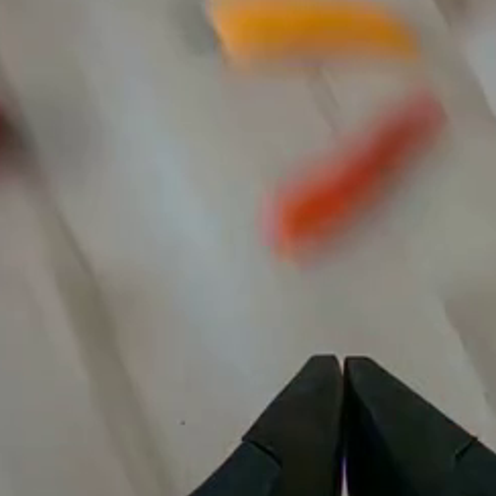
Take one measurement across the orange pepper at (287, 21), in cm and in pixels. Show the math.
Physical span ≈ 5.2 cm
Edges: (212, 24), (395, 18)
Span in the image = sqrt((395 - 212)^2 + (24 - 18)^2) = 183 px
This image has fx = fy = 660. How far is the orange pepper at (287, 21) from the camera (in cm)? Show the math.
Depth = focal length * physical span / span in the image = 660 * 5.2 / 183 = 18.8 cm
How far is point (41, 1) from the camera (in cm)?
19.8
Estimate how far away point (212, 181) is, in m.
0.184
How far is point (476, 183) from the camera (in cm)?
18.1
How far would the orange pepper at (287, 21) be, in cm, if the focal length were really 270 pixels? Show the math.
Depth = focal length * physical span / span in the image = 270 * 5.2 / 183 = 7.7 cm
